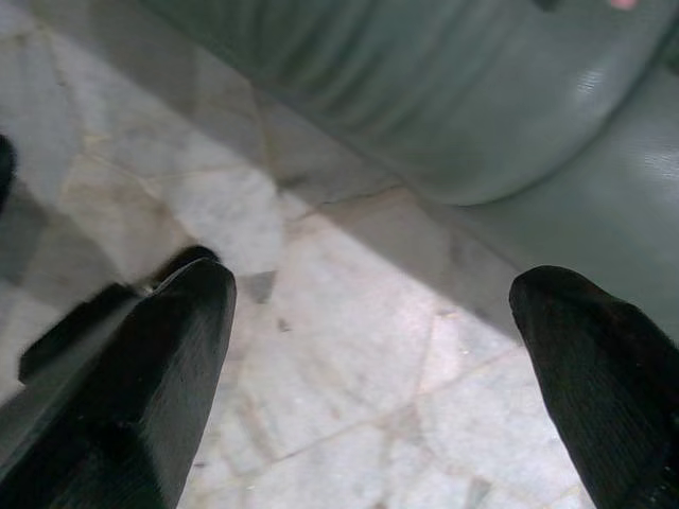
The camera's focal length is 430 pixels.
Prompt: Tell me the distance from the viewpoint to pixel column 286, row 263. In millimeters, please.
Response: about 644 mm

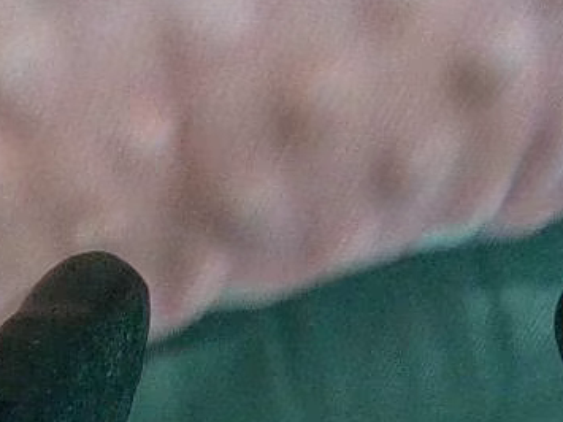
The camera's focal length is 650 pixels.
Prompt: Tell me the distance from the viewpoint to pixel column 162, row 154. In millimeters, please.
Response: about 101 mm

